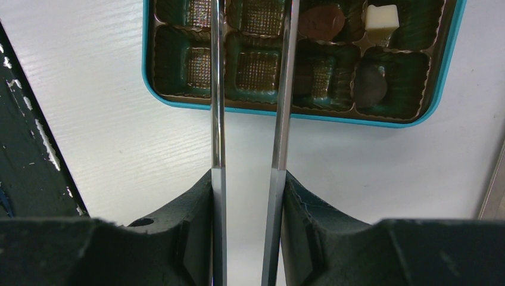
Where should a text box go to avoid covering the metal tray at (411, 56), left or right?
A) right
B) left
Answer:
B) left
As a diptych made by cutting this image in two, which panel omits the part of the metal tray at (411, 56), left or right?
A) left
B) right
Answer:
A) left
